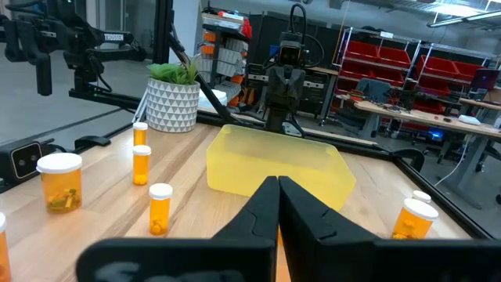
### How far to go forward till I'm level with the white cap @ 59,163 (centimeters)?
18.2 cm

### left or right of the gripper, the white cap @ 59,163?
left

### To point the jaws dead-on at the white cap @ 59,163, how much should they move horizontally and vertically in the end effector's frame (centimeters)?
left: 24.5 cm / down: 7.6 cm

